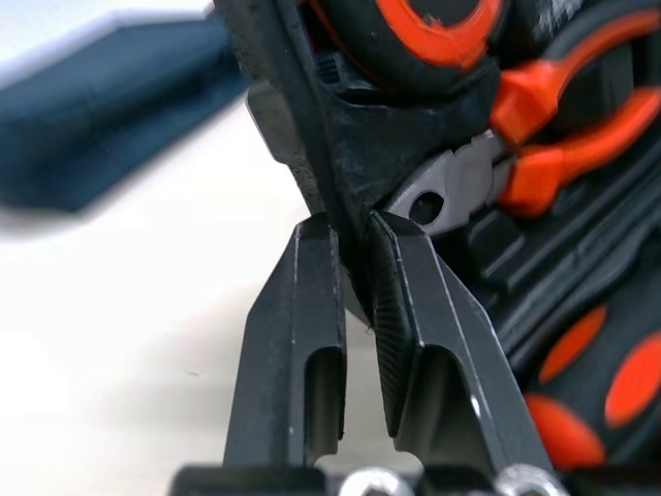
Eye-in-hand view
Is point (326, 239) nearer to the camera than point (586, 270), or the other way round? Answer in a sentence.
Point (326, 239) is nearer the lens.

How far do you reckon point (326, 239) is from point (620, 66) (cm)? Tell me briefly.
Roughly 10.8 centimetres.

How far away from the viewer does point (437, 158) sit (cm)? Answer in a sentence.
Point (437, 158) sits about 10.5 centimetres away.

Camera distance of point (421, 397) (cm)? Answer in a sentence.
I'd say 6.4 centimetres.

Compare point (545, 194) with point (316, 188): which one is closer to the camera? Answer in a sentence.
That's point (316, 188).

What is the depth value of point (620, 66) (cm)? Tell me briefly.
11.8 centimetres, roughly.

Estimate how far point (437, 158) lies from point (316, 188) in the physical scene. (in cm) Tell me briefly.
Best guess: 3.6 centimetres.

